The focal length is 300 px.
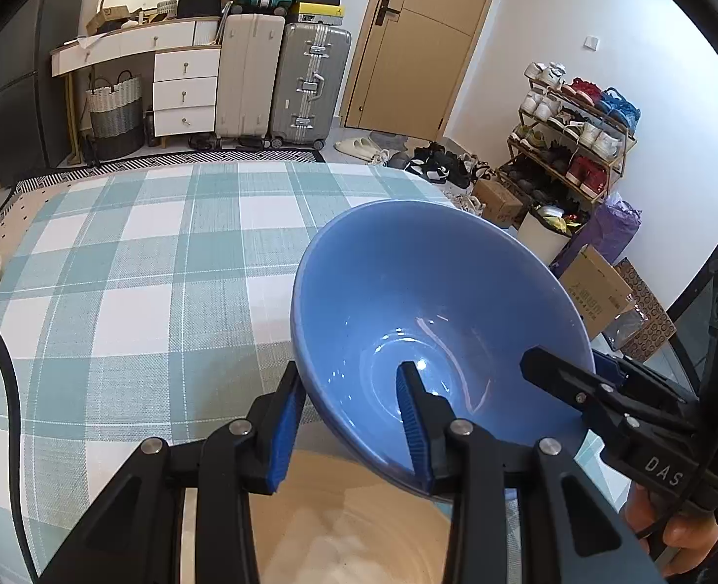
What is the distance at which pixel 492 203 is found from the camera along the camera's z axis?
1.81 metres

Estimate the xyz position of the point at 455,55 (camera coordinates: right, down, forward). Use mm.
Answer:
(983, -2348, 2209)

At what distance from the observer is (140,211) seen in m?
0.37

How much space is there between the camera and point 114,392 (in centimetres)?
20.4

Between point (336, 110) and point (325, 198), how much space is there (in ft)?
7.98

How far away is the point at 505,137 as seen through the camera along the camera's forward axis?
222.4 cm

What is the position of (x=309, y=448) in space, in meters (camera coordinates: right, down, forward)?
(-0.042, 0.136, 0.235)

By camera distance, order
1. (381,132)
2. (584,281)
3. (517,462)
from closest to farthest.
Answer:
(517,462) < (584,281) < (381,132)

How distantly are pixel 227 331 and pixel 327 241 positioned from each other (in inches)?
7.11

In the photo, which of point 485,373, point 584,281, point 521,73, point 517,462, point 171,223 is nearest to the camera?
point 517,462

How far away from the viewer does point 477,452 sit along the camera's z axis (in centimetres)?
7.3

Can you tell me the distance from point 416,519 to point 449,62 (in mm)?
3338

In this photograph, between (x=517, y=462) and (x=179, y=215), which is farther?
(x=179, y=215)

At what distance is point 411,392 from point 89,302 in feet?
1.21

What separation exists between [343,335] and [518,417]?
143 mm

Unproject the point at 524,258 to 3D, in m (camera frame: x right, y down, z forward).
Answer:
(0.136, -0.027, 0.221)

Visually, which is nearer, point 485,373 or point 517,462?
point 517,462

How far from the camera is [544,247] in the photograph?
144.4 cm

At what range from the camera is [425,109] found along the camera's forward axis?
103.57 inches

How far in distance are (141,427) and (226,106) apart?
202.3 centimetres

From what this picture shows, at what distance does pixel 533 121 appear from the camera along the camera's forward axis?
177.8 centimetres

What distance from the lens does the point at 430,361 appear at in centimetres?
22.4

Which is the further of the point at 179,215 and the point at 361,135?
the point at 361,135
